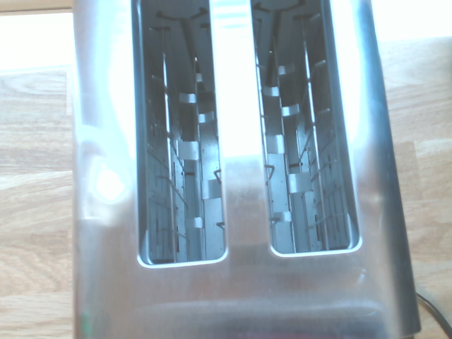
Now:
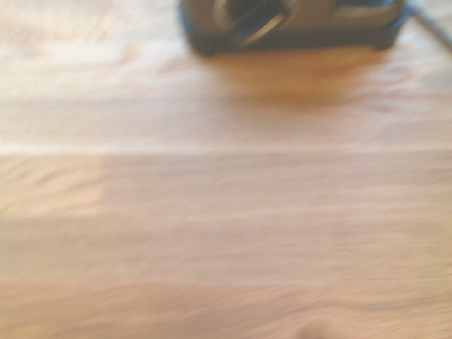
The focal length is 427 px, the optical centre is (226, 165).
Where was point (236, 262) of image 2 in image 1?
out of view
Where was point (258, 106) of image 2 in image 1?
out of view
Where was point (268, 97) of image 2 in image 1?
out of view
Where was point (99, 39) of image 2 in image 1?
[54, 293]
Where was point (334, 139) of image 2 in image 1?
out of view
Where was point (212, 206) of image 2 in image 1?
out of view
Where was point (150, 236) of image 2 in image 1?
out of view
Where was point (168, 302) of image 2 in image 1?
out of view
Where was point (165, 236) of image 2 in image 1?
out of view
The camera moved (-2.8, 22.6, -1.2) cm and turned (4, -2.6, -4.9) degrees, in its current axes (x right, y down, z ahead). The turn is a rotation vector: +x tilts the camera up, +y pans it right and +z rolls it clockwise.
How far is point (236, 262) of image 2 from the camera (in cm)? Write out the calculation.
Same point in image 1: out of view, so can't triangulate
Estimated depth ≈ 31.3 cm
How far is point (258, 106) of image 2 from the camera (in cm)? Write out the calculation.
Same point in image 1: out of view, so can't triangulate
Estimated depth ≈ 34.4 cm
